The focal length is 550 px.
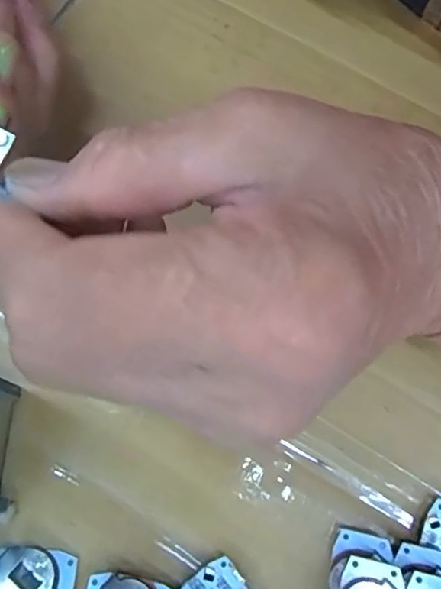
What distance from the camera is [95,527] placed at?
0.181m

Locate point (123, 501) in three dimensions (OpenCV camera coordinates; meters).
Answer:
(-0.032, 0.068, 0.182)

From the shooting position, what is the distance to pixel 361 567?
16.6cm

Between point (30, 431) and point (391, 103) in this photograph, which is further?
point (391, 103)

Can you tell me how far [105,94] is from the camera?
0.709ft

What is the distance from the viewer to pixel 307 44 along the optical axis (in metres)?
0.222

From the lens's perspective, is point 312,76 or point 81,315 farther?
point 312,76

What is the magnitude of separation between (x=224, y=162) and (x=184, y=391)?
0.050 meters

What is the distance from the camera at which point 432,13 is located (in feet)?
0.680

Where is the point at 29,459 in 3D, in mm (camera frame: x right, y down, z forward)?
(-64, 55, 185)

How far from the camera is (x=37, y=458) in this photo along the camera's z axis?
0.185 metres

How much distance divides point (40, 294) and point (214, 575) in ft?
0.390

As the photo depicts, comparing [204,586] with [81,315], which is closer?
[81,315]

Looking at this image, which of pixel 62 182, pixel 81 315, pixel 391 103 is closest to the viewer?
pixel 81 315

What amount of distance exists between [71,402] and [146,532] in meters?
0.050

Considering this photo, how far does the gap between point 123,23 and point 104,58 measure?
0.018 metres

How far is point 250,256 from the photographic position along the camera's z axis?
95mm

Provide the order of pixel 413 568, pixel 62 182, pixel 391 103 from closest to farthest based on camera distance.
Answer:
pixel 62 182 → pixel 413 568 → pixel 391 103

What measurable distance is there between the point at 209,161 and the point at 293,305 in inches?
1.79

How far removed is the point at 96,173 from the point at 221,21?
13.4cm

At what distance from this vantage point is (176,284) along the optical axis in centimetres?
9.4

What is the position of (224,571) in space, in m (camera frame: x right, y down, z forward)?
(0.001, 0.086, 0.173)

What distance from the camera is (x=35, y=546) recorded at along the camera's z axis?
7.03 inches
